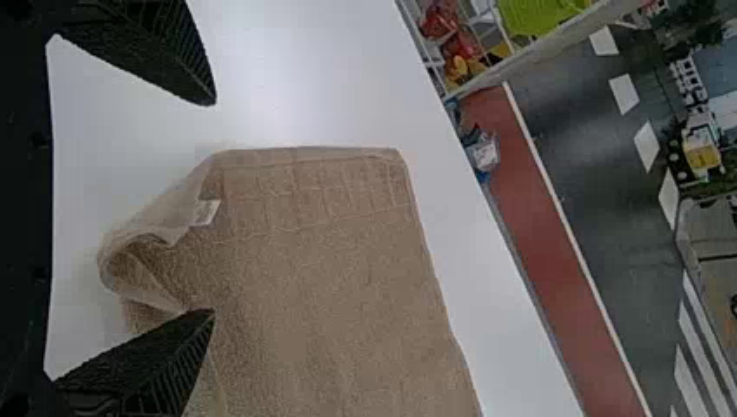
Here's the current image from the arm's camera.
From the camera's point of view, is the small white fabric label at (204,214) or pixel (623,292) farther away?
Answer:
The farther one is pixel (623,292).
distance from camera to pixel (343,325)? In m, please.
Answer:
Looks like 0.319 m.
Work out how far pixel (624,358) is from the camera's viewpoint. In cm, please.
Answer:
Around 281.6 cm.
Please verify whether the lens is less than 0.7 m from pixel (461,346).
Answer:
yes
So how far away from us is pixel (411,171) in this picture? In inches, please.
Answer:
Around 17.5 in.
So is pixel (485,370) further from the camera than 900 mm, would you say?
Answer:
no
